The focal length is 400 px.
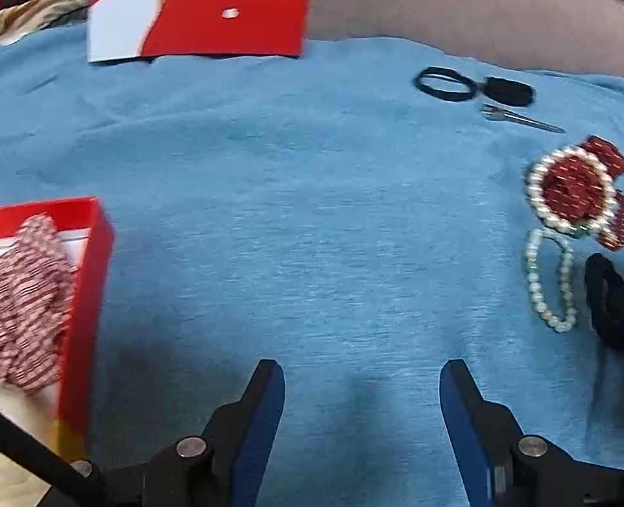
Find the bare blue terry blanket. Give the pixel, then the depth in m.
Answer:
(340,196), 0.221 m

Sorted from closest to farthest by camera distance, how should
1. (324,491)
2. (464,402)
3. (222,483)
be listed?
(222,483)
(464,402)
(324,491)

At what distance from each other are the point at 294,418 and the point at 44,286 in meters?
0.120

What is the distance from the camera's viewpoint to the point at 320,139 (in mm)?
251

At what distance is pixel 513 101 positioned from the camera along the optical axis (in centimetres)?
31.0

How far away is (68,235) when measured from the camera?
17.7 centimetres

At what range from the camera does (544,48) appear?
394 mm

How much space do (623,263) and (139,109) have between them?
36.2 centimetres

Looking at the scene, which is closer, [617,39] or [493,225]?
[493,225]

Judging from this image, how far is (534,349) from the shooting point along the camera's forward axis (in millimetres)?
166

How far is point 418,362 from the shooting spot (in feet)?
0.533

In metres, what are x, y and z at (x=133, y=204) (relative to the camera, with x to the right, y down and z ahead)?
(-0.104, -0.029, 0.214)

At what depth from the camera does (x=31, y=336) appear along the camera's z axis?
0.430 ft

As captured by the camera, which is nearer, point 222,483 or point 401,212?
point 222,483

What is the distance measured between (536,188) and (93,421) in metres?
0.281

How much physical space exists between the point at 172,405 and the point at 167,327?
0.037 meters

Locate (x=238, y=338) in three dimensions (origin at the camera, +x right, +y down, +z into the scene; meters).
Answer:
(-0.032, 0.036, 0.169)

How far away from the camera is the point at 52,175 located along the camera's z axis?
22.5cm
